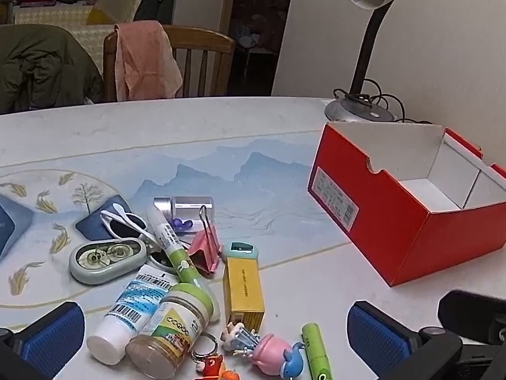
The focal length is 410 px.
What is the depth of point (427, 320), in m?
0.41
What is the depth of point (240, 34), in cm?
345.1
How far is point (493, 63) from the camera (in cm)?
72.9
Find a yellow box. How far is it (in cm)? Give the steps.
Location: (243, 293)
Opposite edges: (225, 297), (261, 291)
Apparent size = √((261 - 225)² + (297 - 291)²) = 36 px
True size ≈ 3.5 cm
Depth = focal length · true size / apparent size = 410 · 3.5 / 36 = 39.9 cm
